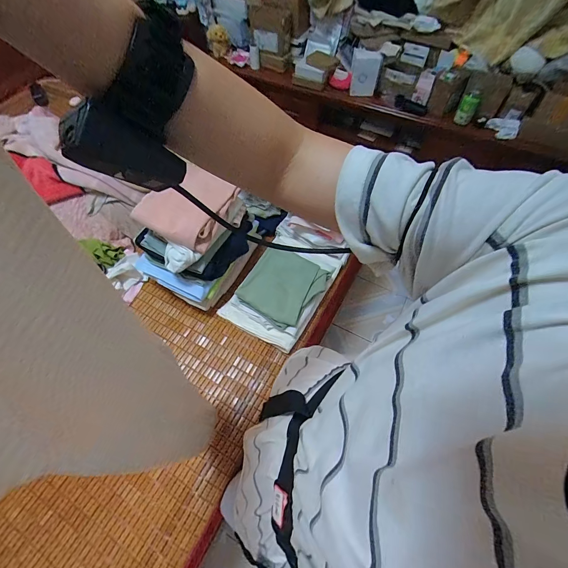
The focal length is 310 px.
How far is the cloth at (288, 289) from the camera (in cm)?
91.0
